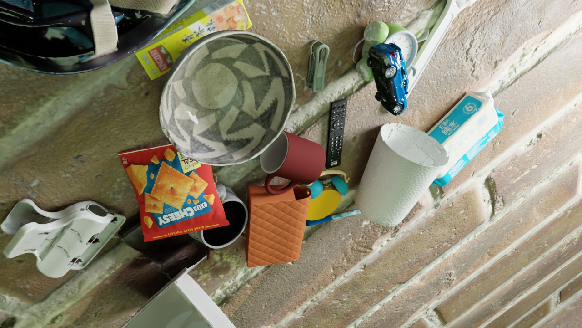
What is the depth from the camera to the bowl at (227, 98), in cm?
53.9
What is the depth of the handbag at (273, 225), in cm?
76.6
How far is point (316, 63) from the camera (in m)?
0.622
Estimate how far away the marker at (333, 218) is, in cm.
87.9
